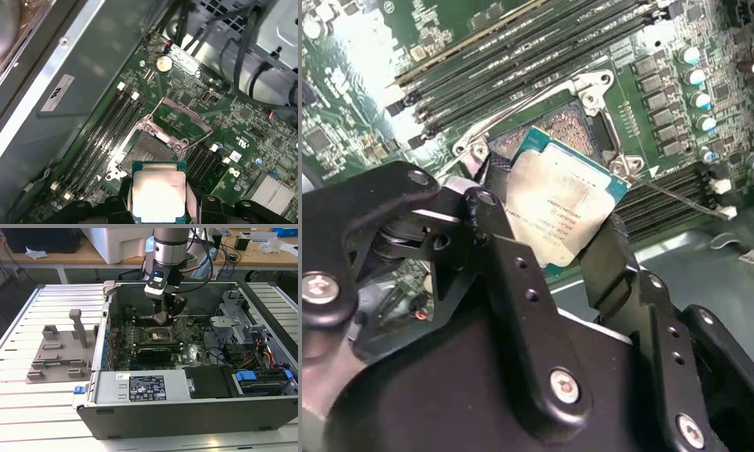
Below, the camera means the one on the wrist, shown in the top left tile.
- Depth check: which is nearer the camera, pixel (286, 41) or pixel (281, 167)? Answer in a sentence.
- Of pixel (286, 41) and pixel (281, 167), the one in front from the camera's view is pixel (286, 41).
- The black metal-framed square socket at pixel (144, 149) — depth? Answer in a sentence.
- From the viewpoint of this photo, the black metal-framed square socket at pixel (144, 149) is 9.4 in away.
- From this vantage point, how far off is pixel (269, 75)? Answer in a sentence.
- The distance from the camera to pixel (269, 75) is 10.0 in.
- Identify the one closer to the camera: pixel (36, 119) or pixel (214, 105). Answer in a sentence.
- Of pixel (36, 119) and pixel (214, 105), the lower depth value goes to pixel (36, 119).
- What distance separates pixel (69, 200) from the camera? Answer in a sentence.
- The distance from the camera to pixel (69, 200) is 9.4 in.
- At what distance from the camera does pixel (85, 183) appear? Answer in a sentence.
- Measured from the camera, pixel (85, 183) is 9.5 in away.
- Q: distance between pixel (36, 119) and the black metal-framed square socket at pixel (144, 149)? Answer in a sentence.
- The 3D distance between pixel (36, 119) and the black metal-framed square socket at pixel (144, 149) comes to 5.6 in.
